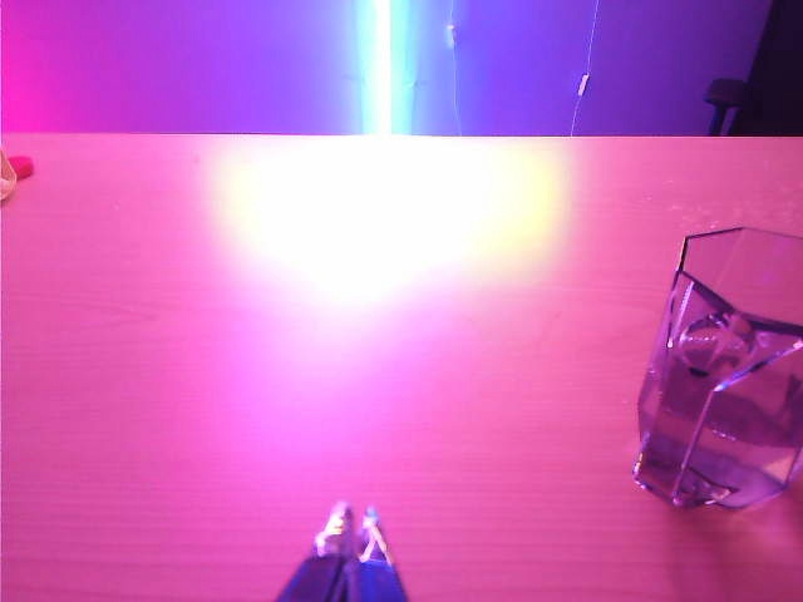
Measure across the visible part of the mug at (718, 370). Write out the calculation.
True size ≈ 11.7 cm
Edge pixels: (718, 230), (718, 504)
Apparent size = 504 − 230 = 274 px
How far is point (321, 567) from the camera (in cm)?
8.1
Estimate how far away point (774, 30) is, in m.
1.435
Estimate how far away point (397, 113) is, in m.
1.721
